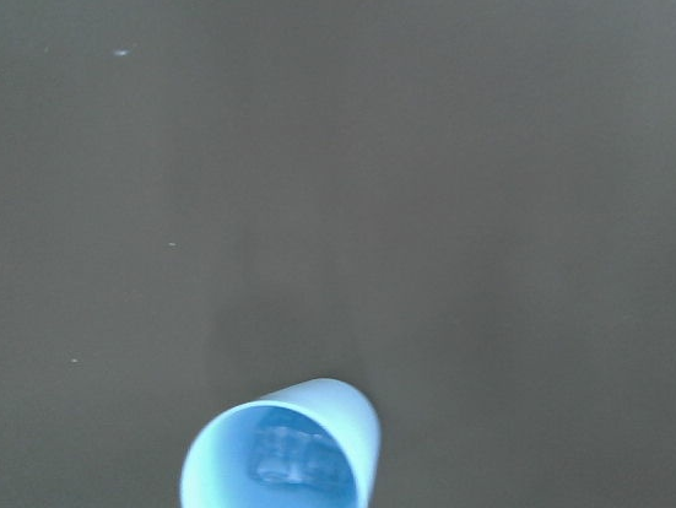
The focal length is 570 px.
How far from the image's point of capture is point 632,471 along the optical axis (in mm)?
260

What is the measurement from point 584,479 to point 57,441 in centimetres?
28.9

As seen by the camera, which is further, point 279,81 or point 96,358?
point 96,358

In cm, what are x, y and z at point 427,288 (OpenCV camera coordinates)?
(4.5, 1.7, 28.2)

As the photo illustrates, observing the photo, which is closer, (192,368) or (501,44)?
(501,44)

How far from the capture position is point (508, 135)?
0.270 m

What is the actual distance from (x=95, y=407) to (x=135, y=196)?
0.402 ft

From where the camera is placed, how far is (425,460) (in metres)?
0.285

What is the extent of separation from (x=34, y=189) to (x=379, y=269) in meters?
0.209

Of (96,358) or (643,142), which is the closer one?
(643,142)

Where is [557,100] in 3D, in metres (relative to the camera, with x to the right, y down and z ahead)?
(0.104, -0.073, 0.264)

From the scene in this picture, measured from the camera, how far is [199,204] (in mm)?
312

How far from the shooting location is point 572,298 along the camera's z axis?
0.265 metres

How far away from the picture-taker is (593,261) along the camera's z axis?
0.262 metres

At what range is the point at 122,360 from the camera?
32.6 centimetres

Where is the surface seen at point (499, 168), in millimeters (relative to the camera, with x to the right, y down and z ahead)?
(79, -41, 272)

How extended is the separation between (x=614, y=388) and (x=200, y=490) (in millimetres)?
188

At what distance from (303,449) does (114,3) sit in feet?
0.870

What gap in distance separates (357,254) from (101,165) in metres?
0.157

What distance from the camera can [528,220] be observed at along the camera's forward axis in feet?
0.883

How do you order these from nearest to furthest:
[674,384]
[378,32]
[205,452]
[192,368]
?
[205,452] → [674,384] → [378,32] → [192,368]

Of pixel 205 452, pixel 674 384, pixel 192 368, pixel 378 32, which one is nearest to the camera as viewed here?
pixel 205 452

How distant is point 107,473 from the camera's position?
0.330m
